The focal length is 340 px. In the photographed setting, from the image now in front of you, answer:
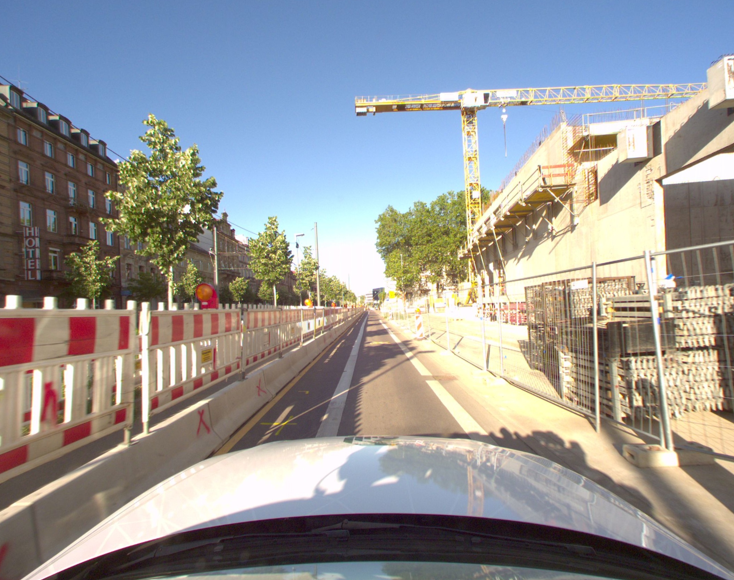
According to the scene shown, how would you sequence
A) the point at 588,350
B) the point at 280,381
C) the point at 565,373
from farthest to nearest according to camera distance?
the point at 280,381, the point at 565,373, the point at 588,350

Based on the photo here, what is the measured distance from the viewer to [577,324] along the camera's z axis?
4768 mm

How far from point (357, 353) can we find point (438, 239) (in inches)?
2144

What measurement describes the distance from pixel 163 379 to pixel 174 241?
6662 mm

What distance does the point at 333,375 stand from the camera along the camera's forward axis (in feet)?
25.3

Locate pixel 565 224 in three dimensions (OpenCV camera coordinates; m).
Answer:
(11.05, -3.55, 19.08)

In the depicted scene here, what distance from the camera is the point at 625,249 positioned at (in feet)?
46.4

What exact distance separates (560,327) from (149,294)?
142 ft

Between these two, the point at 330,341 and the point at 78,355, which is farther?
the point at 330,341

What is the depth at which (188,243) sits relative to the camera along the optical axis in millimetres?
8545

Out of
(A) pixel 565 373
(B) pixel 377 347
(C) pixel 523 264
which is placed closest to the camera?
(A) pixel 565 373

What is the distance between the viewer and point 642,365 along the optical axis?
4095 mm

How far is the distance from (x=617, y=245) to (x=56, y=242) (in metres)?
43.9

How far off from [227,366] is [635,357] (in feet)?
17.2

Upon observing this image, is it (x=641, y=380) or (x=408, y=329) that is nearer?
(x=641, y=380)

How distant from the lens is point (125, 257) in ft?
136

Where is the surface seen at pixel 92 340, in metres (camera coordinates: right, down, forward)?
(-1.87, 0.34, 2.30)

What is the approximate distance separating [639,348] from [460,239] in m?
61.7

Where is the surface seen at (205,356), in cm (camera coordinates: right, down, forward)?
(-187, 76, 390)

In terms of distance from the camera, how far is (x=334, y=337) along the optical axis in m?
16.4

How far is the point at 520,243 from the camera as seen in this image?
2669 centimetres

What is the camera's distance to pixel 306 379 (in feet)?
24.3

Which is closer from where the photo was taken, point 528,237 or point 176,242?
point 176,242
